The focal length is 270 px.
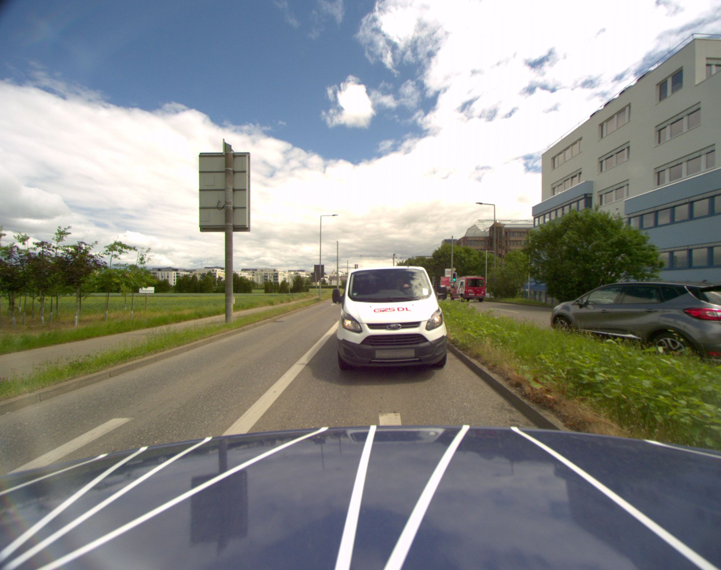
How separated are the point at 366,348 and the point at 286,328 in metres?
8.03

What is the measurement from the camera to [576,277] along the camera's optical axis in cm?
1472

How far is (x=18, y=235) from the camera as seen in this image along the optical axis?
19.2m

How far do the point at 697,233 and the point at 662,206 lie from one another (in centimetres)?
374

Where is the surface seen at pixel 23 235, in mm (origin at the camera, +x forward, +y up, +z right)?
(19426, 3247, -22284)

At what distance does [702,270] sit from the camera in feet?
61.5

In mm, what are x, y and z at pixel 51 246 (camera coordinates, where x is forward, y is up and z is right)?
(19129, 2485, -20201)

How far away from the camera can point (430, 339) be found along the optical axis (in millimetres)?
4481

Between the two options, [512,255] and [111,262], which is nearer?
[111,262]

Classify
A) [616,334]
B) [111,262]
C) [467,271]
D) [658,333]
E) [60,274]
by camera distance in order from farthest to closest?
[467,271]
[111,262]
[60,274]
[616,334]
[658,333]

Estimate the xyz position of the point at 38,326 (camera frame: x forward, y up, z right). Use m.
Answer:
(18.97, -2.69, -20.91)

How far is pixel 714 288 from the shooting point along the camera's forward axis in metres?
18.6

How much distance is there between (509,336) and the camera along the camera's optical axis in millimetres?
6052

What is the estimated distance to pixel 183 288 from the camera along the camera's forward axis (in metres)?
71.7

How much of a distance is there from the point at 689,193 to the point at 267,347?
3117cm

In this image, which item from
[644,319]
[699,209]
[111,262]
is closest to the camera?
[644,319]

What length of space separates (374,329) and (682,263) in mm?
36135

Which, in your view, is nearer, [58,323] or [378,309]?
[378,309]

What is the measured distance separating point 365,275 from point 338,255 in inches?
2057

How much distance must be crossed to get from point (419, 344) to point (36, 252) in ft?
90.4

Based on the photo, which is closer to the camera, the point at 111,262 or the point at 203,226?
the point at 203,226

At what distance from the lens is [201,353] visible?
296 inches

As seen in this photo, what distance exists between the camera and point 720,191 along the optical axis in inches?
704
